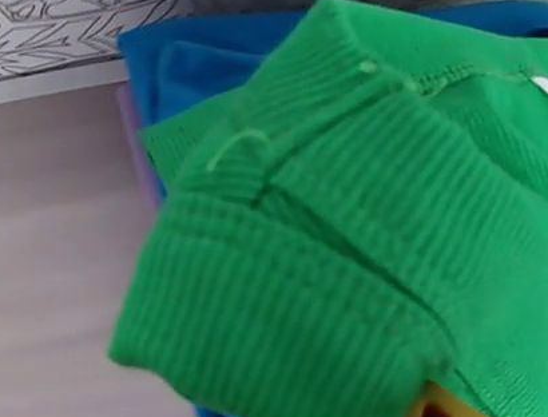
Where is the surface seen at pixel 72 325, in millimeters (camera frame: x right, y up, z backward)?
(-95, -56, -245)

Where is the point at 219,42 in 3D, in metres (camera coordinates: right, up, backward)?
(-0.025, 0.073, -0.243)

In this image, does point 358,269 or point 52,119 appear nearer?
point 358,269

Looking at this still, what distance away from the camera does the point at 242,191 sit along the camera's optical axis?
7.4 centimetres

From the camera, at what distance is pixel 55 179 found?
25.7cm

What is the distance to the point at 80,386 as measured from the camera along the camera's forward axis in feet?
0.784

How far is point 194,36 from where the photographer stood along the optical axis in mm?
240

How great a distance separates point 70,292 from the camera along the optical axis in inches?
9.76

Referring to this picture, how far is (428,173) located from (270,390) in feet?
0.120

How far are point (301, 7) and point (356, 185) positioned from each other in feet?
0.765

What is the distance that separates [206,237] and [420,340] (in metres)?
0.030

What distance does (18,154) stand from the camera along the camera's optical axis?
0.839 feet

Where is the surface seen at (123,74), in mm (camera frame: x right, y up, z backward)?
(-79, 67, -275)

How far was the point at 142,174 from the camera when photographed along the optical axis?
10.00 inches

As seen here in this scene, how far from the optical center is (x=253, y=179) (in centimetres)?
7.5

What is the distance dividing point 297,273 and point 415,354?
18mm

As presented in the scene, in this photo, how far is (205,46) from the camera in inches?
9.27

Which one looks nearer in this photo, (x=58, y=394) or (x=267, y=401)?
(x=267, y=401)

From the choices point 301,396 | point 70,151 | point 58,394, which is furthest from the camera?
point 70,151

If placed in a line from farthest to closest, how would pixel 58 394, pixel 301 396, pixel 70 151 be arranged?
pixel 70 151, pixel 58 394, pixel 301 396

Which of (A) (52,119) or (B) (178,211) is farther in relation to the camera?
(A) (52,119)
